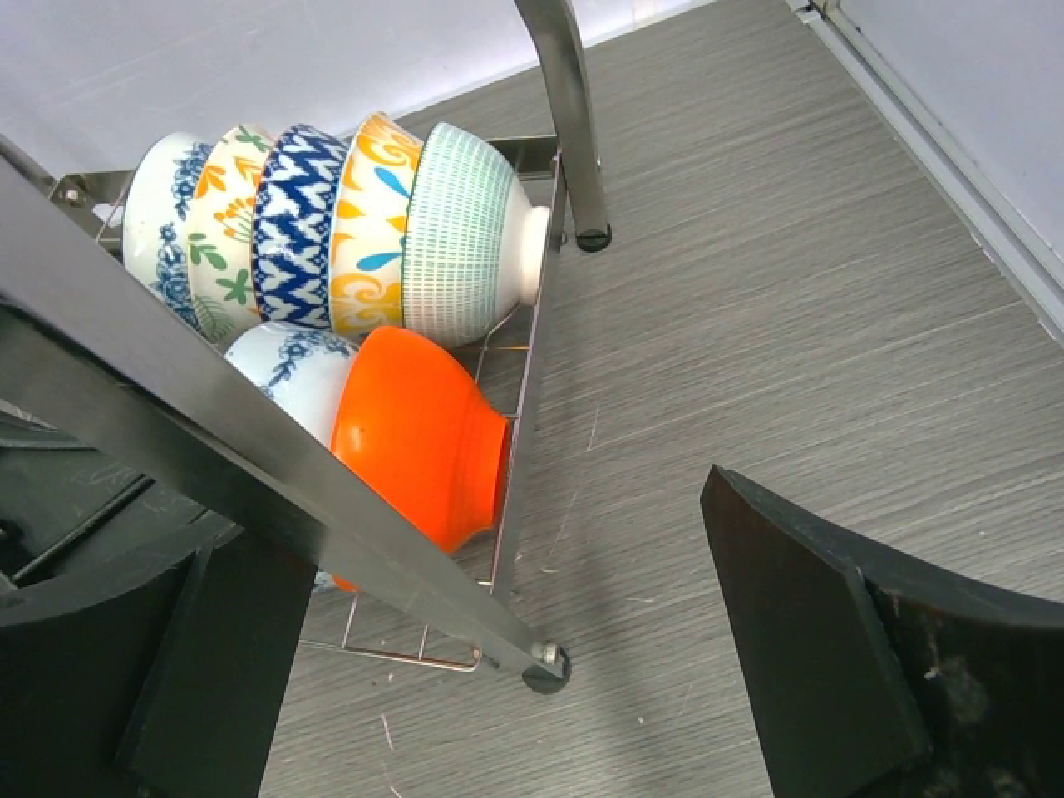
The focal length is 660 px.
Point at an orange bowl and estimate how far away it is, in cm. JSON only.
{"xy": [419, 431], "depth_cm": 23.9}
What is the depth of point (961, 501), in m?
0.30
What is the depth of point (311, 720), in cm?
32.3
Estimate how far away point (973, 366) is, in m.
0.33
